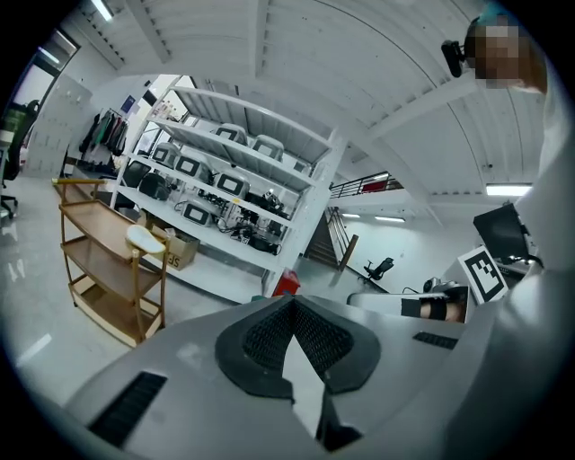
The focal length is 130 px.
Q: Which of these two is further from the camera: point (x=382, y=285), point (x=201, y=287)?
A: Point (x=382, y=285).
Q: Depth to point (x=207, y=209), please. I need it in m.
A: 1.20m.
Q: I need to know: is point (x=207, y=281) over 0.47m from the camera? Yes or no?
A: Yes.
